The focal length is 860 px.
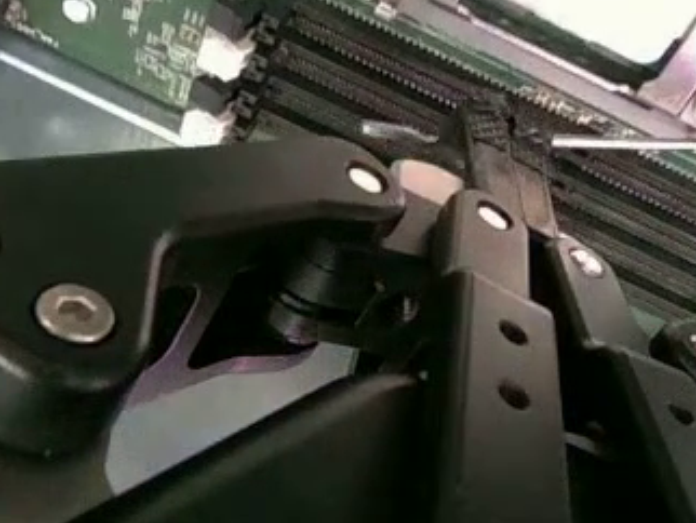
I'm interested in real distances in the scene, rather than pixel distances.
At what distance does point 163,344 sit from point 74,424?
0.025m

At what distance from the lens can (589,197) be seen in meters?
0.191

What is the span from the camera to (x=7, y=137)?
19.6 cm

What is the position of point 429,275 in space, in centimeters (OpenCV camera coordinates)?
(1.1, 0.2, 11.3)

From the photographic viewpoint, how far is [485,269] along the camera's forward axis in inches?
4.15

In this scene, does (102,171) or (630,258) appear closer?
(102,171)

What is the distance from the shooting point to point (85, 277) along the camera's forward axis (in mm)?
77

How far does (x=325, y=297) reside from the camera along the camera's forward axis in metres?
0.109

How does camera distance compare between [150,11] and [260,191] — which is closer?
[260,191]

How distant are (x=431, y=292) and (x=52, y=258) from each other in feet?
0.143

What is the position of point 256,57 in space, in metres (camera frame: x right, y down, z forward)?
(-0.019, -0.043, 0.180)

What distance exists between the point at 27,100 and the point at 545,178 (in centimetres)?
12.6

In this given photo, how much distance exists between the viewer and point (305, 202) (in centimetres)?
10.3

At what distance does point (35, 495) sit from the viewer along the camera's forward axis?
70mm

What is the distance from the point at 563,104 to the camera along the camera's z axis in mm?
179

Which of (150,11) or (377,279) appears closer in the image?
(377,279)

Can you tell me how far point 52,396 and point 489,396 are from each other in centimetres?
3.8

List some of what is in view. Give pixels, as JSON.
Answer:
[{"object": "thin wire locking lever", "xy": [660, 139]}]
